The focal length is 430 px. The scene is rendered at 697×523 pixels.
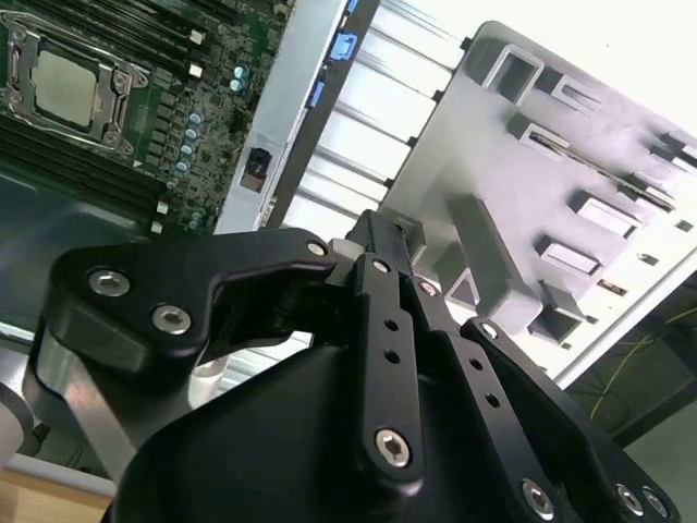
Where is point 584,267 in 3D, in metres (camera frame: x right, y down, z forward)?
(0.213, 0.008, 0.384)

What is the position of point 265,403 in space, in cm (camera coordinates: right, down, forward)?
(-1.3, 2.4, 7.0)

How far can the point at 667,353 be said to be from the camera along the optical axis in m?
1.56

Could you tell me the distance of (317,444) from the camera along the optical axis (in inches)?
2.66

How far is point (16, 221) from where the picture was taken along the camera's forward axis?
0.32 meters

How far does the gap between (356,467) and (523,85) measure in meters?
0.29

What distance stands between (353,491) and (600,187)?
0.37 metres

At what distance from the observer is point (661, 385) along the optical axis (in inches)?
64.99

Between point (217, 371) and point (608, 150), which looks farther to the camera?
point (608, 150)

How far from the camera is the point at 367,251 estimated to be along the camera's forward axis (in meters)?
0.14

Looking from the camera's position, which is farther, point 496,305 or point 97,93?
point 97,93

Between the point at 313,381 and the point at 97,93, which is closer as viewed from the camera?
the point at 313,381

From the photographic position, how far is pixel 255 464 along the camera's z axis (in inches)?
2.36

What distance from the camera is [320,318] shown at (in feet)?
0.38

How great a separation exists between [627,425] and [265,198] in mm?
2126

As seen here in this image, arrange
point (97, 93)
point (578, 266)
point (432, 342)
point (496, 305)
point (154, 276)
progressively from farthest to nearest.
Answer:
1. point (578, 266)
2. point (97, 93)
3. point (496, 305)
4. point (432, 342)
5. point (154, 276)

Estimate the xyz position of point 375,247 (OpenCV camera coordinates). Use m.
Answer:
(0.009, -0.003, 0.140)

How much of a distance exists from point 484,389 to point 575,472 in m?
0.03

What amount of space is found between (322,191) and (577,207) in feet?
0.70

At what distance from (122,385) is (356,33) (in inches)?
11.25

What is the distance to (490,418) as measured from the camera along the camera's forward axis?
0.08 meters

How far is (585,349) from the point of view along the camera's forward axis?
1.518 ft

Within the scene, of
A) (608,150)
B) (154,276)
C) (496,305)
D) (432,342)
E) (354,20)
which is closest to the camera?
(154,276)
